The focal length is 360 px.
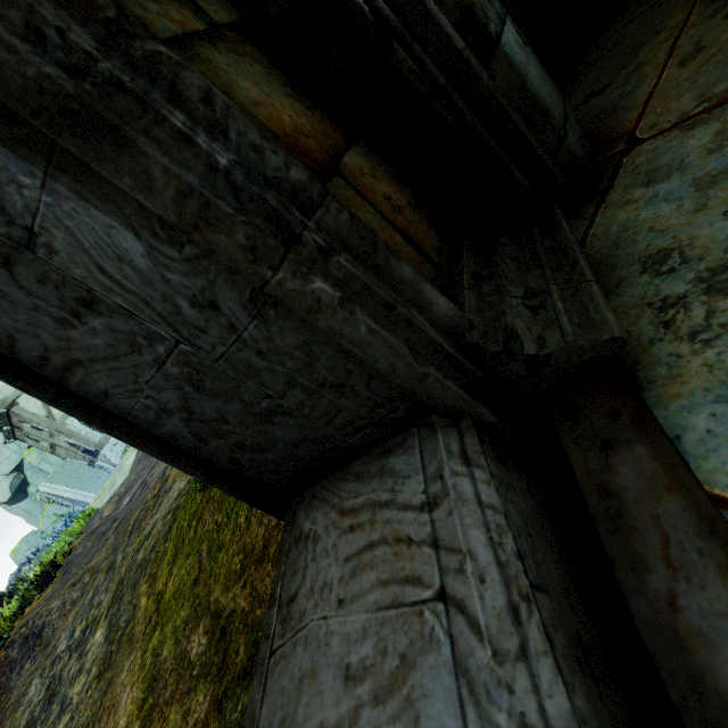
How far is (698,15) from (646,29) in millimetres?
319

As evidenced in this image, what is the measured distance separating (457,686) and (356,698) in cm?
20

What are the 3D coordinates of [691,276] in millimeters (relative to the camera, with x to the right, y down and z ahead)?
(728, -194, 810)

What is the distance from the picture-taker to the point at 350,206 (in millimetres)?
875

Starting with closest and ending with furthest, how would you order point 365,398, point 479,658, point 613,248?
point 479,658, point 365,398, point 613,248

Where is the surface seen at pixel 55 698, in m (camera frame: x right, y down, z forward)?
(-2.77, 3.01, 3.27)

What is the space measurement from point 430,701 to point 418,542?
0.21m

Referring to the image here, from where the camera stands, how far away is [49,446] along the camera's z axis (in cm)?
2709

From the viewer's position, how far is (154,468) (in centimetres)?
687

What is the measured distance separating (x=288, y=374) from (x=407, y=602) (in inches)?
18.5

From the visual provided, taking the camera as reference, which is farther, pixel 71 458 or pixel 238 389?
pixel 71 458

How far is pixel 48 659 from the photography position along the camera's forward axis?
13.8 ft

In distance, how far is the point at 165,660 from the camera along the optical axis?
2.12 meters

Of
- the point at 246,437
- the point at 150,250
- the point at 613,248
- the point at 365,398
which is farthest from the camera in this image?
the point at 613,248

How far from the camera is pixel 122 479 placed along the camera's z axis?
10.9 metres

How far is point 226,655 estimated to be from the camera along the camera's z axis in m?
1.76

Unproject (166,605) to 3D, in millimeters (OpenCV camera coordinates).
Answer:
(-1325, 1623, 2443)

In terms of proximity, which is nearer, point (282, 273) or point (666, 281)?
point (282, 273)

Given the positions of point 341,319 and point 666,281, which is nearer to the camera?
point 341,319

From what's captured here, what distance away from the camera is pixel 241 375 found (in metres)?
0.79

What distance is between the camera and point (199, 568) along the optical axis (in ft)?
7.82

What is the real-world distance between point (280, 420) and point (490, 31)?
1.23 metres

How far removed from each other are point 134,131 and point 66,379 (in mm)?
624
